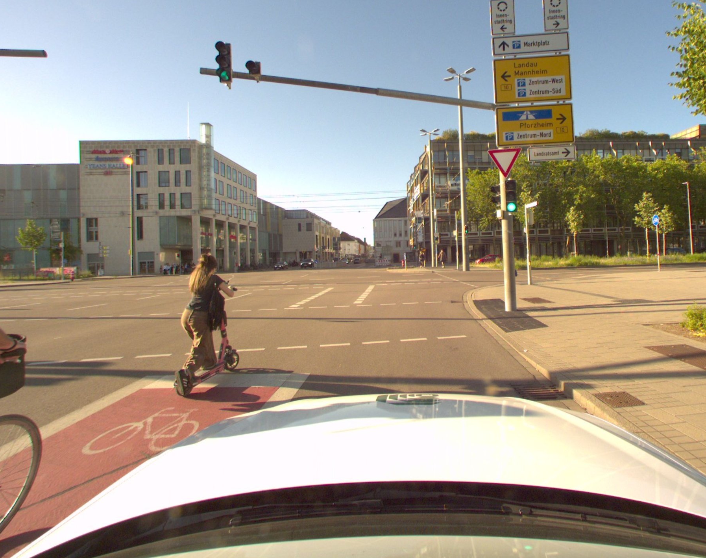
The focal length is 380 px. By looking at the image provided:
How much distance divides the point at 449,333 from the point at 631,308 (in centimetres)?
474

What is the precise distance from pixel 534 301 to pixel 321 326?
251 inches

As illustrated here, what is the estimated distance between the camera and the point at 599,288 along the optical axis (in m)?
12.5

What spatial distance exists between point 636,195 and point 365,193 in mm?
43979

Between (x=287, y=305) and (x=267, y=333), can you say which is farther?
(x=287, y=305)

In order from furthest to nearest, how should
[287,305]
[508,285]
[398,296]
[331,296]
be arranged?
1. [508,285]
2. [331,296]
3. [398,296]
4. [287,305]

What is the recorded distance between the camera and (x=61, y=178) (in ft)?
212

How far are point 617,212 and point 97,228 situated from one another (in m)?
85.7

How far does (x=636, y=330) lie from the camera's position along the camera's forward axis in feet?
19.7

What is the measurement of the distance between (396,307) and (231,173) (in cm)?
7243

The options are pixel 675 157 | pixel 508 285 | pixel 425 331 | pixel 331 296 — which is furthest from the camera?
pixel 675 157

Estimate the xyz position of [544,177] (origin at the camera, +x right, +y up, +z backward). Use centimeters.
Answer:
(2913, 1495, -5337)

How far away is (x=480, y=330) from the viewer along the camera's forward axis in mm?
7201

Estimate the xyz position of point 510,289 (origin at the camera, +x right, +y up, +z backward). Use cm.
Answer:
(616, -41, -1421)

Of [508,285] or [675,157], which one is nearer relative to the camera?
[508,285]

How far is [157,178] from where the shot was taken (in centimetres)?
6366

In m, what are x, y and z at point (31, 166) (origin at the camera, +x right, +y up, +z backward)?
(-48.79, 17.30, -64.80)

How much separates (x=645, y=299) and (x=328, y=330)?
8.56 meters

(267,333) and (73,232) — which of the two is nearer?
(267,333)

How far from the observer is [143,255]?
64.4 m

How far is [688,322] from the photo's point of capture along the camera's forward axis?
5838 millimetres

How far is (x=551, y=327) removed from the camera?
274 inches

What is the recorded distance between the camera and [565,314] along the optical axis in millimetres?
8096
